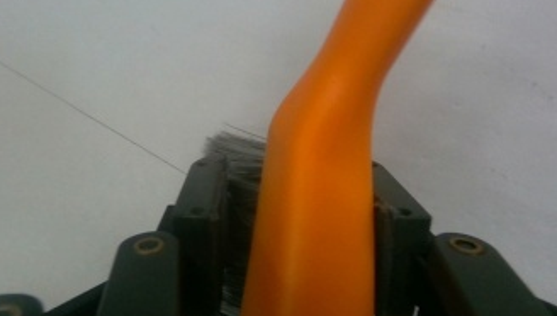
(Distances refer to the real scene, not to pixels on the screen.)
The segment joining pixel [454, 220] and pixel [213, 45] has a length of 0.120 metres.
The distance between the lens and pixel [260, 48] is 0.161 metres.
The picture puts pixel [503, 262] at a depth of 0.067 metres.
Of pixel [454, 220] and pixel [116, 163], the one sitting further away is pixel [116, 163].
The depth at pixel [82, 203] is 0.146 metres.
Measured from the camera, pixel [357, 201] is 0.080 metres away.
Pixel [213, 45] appears at a camera distance of 0.167 metres.
